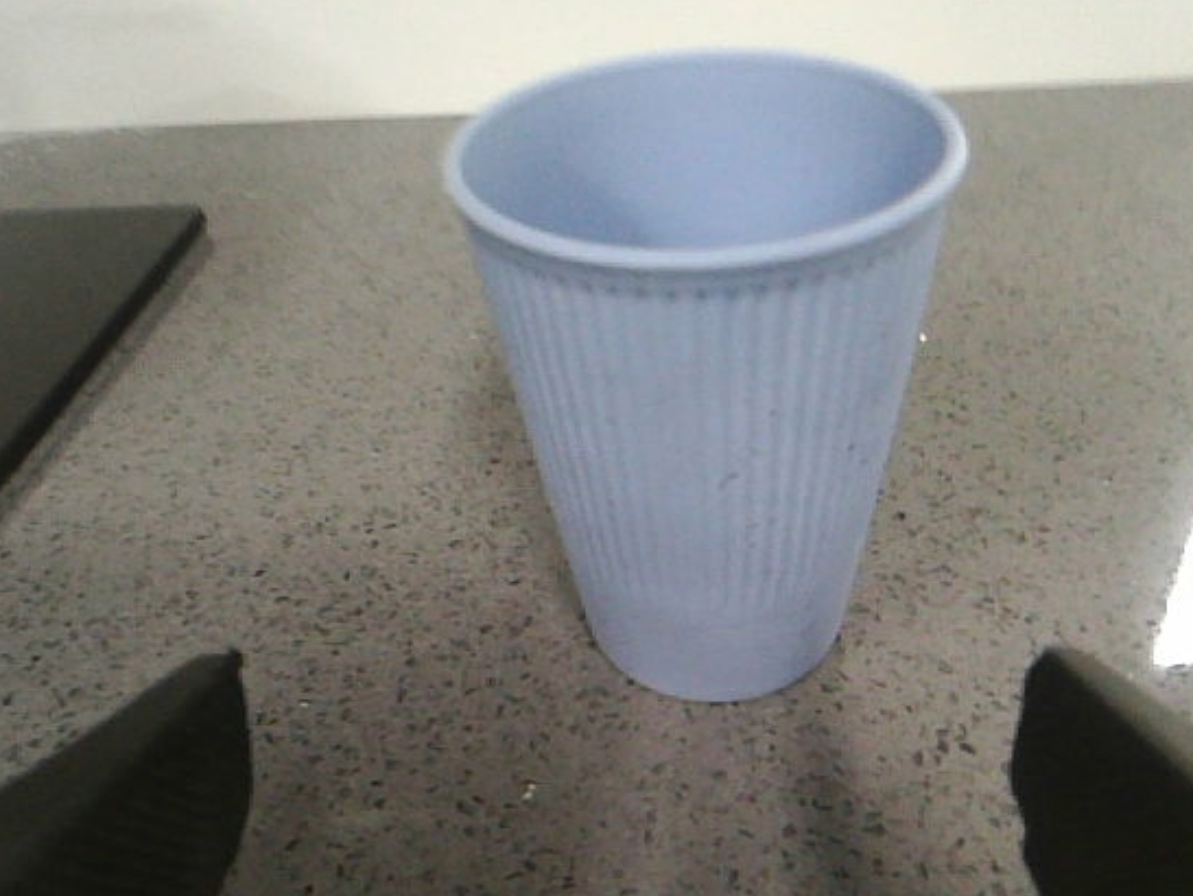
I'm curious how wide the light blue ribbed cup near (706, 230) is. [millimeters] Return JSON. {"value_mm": 67}
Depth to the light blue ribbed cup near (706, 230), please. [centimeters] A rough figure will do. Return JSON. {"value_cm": 21}
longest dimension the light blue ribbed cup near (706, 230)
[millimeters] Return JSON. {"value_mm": 109}
